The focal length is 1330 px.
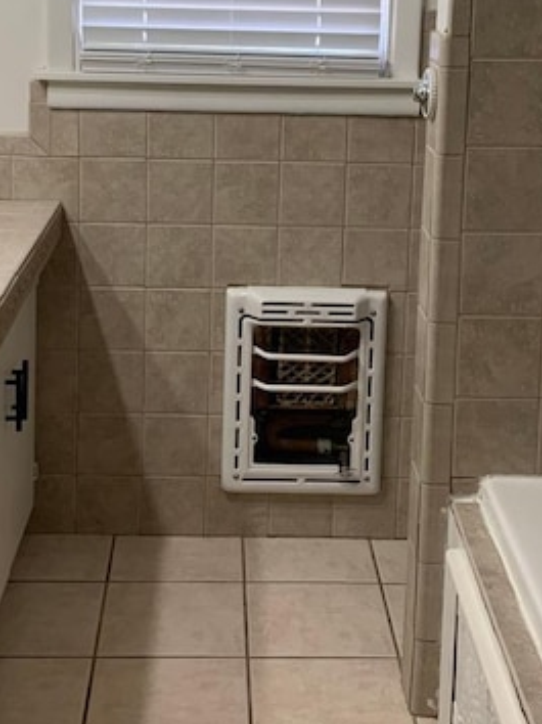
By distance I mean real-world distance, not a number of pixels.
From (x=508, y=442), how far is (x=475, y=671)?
440 millimetres

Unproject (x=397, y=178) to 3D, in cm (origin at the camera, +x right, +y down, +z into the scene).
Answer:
(30, -43, 314)

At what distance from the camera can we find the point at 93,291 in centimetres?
321

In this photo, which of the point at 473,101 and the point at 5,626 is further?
the point at 5,626

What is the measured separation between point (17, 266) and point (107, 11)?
29.4 inches

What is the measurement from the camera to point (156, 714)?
2.72 metres

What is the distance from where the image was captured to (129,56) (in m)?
3.05

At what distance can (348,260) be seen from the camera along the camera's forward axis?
3201mm

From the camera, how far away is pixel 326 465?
132 inches

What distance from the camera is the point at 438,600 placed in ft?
8.75

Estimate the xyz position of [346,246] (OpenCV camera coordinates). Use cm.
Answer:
(18, -28, 319)

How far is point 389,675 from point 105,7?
63.0 inches

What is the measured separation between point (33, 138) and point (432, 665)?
146cm

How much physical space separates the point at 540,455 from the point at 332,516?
95cm

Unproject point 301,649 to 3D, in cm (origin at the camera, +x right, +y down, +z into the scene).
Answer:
(7, 60, 296)

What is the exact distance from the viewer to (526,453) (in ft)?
8.39

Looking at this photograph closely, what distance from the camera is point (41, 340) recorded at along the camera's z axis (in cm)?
325

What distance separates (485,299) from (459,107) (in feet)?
1.19

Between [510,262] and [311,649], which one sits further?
[311,649]

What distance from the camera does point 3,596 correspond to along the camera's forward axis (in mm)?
3088
